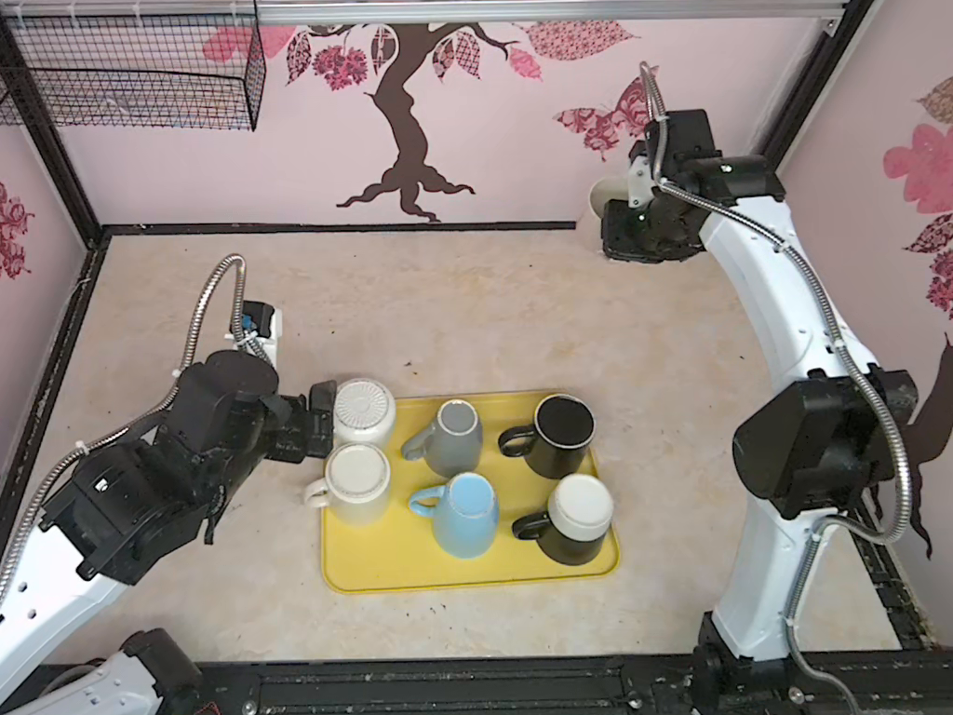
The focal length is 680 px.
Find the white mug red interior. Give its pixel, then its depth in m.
(355, 476), 0.851 m
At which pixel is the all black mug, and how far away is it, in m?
(556, 442), 0.861 m
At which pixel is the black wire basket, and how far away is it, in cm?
(88, 47), 96.0 cm
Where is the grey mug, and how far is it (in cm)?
(451, 447), 86.8 cm
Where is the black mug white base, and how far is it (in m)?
(572, 529), 0.797 m
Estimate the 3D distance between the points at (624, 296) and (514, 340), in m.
0.212
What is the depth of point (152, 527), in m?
0.446
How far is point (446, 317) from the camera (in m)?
1.128
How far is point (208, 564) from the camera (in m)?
0.863
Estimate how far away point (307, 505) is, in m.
0.880
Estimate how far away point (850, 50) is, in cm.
98.0
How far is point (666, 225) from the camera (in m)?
0.719
